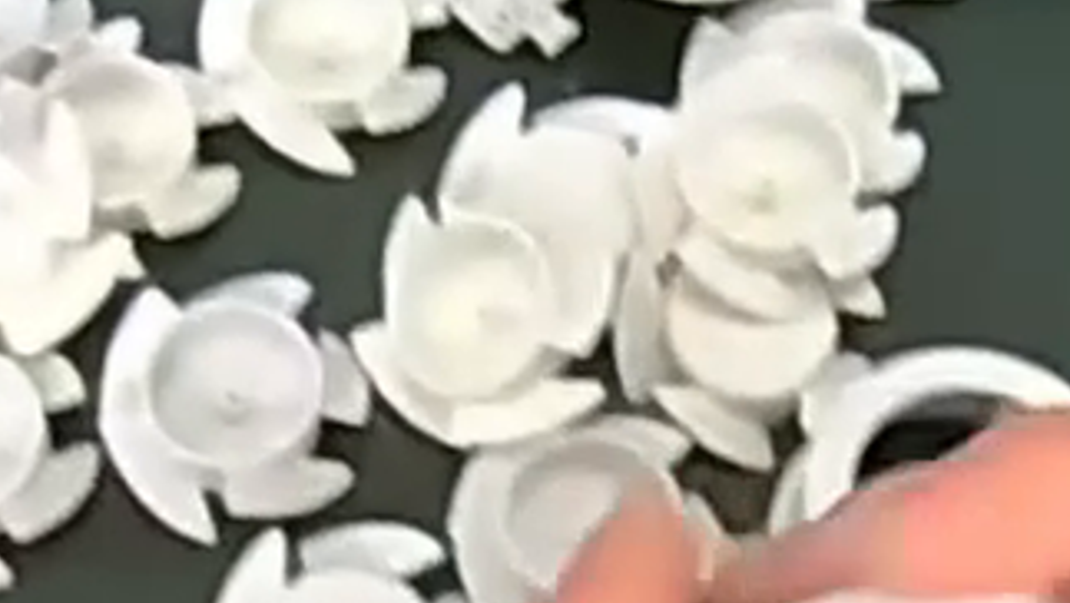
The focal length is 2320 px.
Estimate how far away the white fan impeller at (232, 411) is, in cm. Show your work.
Edges: (96, 411), (367, 411)
Actual span ≈ 4.3 cm
Span in the image = 367 - 96 = 271 px
Distance from the camera = focal length * actual span / span in the image = 2320 * 4.3 / 271 = 36.8 cm
